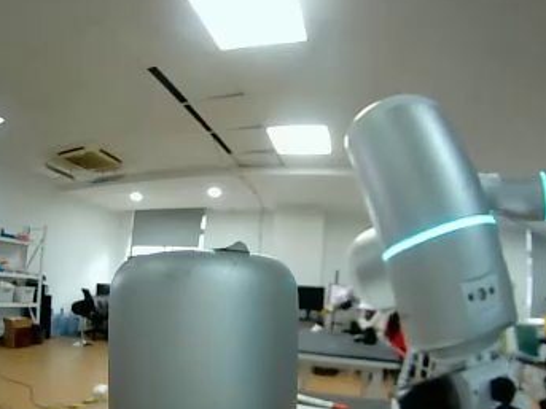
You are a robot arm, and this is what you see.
Let me know the depth of the spot at pixel [74, 390]. Answer in meters. Round it. Reply in plain English. Answer: 2.2 meters.
how far past the spot at pixel [448, 194] is the spot at pixel [58, 93], depth-wise
Answer in meters. Round it. Reply in plain English. Answer: Just about 2.3 meters.
What's the range from the camera to the spot at pixel [413, 66] in meters? Round it. Reply in plain English. Answer: The spot at pixel [413, 66] sits about 2.2 meters away.
